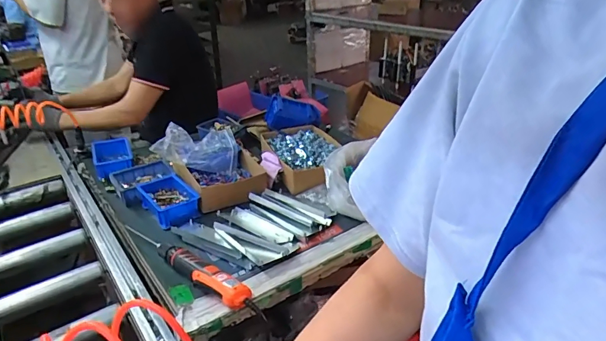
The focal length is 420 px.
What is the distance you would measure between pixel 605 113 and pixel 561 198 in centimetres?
3.8

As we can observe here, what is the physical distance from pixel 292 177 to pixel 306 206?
0.315 feet

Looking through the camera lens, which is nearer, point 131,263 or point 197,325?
point 197,325

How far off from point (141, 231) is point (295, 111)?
59.4 centimetres

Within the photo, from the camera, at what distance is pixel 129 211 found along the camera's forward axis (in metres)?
0.98

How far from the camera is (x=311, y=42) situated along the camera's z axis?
2.62m

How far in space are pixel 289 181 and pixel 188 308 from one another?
42.1 centimetres

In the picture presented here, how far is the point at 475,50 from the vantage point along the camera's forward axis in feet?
0.77

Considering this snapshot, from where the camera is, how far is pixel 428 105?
0.972 feet

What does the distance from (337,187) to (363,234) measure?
0.384ft

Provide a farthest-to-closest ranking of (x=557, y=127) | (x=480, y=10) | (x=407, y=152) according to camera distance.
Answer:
(x=407, y=152) → (x=480, y=10) → (x=557, y=127)

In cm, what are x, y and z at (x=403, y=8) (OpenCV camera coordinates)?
(57.3, -91.9, 238.4)

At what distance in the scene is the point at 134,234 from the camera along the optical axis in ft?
2.92

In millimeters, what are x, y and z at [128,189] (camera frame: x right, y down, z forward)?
(-414, 44, 994)

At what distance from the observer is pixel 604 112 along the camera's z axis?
162mm

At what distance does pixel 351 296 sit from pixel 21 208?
1.11 m

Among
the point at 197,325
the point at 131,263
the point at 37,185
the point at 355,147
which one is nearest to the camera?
the point at 197,325

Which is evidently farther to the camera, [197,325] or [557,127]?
[197,325]

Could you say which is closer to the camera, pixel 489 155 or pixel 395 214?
pixel 489 155

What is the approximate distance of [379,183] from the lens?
1.112 feet

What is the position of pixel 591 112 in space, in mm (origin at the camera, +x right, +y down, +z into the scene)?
(115, -23, 167)

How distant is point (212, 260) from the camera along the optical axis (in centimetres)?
83.7

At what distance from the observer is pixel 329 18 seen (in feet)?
9.10
